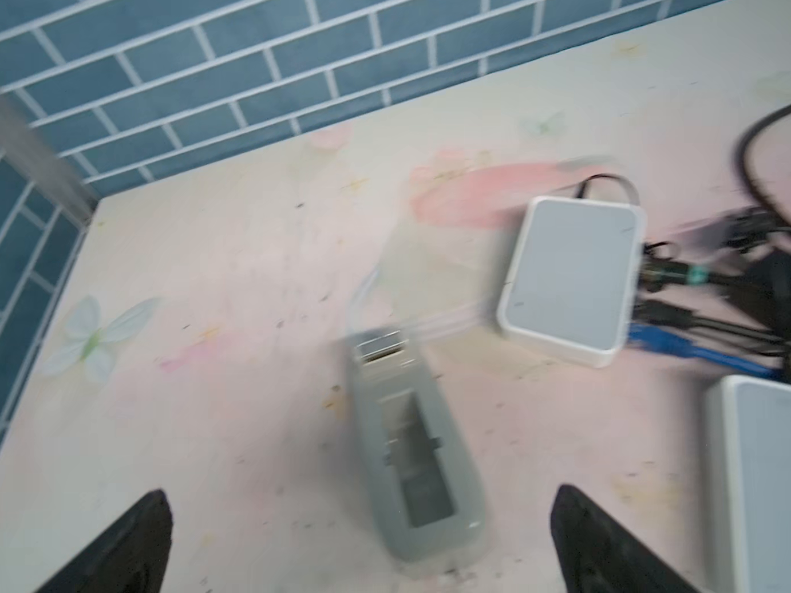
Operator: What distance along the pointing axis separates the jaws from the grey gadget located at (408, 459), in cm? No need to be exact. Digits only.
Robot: 8
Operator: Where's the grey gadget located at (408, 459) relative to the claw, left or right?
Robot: right
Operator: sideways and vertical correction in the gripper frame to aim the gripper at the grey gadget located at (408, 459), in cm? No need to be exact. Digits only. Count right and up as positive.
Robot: [3, -8]
